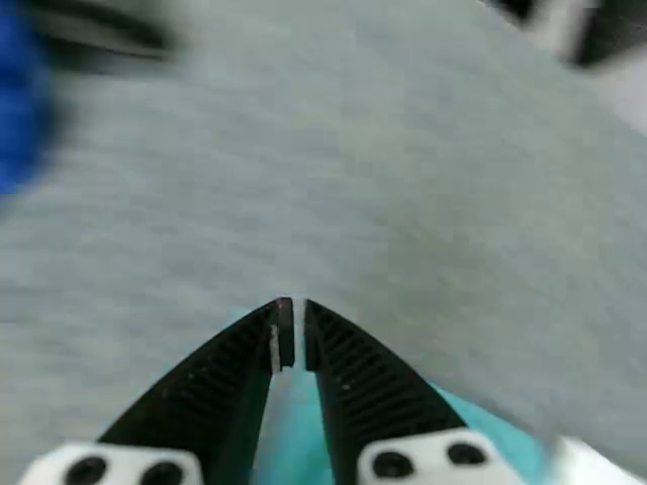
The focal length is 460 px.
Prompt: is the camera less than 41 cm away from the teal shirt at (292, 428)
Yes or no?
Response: yes

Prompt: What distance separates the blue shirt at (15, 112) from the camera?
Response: roughly 20.3 cm

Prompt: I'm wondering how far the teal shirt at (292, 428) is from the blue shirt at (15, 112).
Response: roughly 20.3 cm

